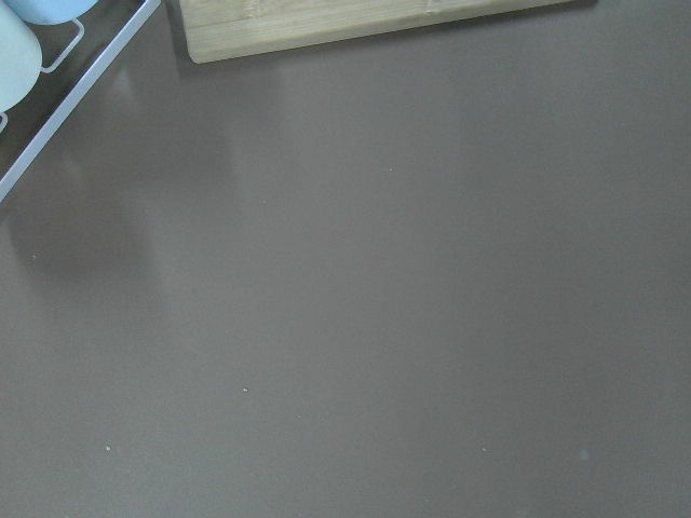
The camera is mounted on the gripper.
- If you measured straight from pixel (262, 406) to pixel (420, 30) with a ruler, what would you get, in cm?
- Estimated: 31.3 cm.
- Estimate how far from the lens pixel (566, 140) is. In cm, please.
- Depth: 39.4 cm.
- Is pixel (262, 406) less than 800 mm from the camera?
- Yes
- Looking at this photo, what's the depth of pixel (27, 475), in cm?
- I'd estimate 36.7 cm.
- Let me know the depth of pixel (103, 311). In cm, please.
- Its depth is about 37.3 cm.
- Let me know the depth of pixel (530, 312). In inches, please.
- Approximately 15.3 in.
